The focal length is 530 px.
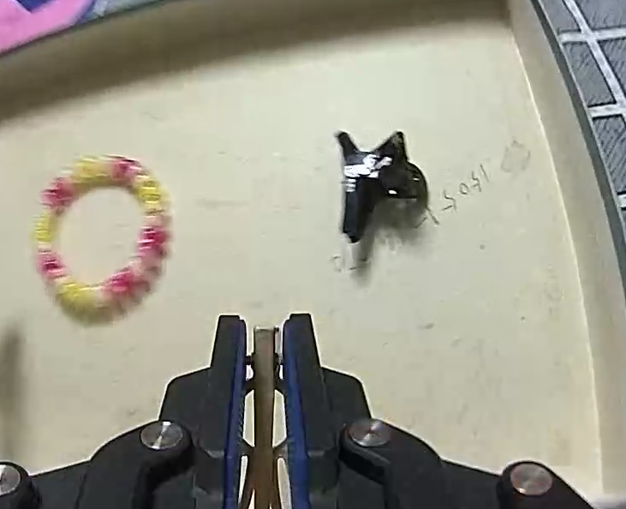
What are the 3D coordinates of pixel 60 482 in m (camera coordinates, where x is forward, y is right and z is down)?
(0.069, -0.037, 0.036)

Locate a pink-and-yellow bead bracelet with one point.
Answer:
(103, 251)

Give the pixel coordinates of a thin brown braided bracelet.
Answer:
(265,422)

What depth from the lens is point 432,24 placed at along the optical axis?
0.21 meters

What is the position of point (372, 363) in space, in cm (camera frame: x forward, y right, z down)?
(16.6, 1.9, 3.5)

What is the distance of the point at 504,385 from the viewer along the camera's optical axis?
15.4 centimetres

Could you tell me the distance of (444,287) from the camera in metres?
0.17

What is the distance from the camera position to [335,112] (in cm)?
20.5

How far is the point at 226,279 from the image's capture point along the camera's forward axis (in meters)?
0.19

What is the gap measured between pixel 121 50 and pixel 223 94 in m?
0.06

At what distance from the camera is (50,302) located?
20.3cm

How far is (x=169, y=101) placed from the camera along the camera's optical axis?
0.23 m

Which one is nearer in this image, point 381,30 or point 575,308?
point 575,308

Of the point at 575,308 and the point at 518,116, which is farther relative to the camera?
the point at 518,116

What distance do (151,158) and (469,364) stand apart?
153 mm

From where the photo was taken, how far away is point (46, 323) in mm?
199

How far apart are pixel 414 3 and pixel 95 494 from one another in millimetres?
219

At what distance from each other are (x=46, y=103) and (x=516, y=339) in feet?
0.84

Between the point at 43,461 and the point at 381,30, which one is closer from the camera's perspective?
the point at 43,461
